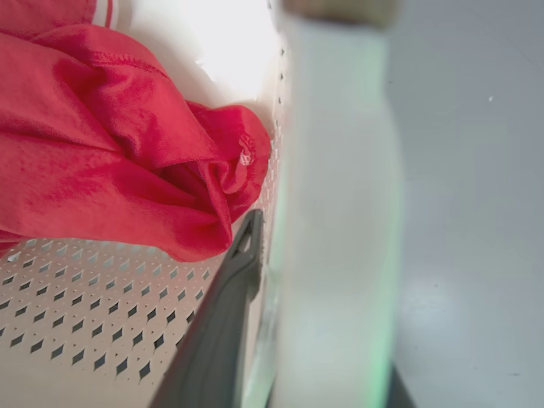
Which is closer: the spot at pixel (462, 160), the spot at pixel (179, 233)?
the spot at pixel (179, 233)
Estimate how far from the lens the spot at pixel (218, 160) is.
18.4 cm
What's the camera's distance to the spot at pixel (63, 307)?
18.0 cm
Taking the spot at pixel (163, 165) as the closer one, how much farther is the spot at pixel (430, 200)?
11.1 cm
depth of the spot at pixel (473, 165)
28.2 cm
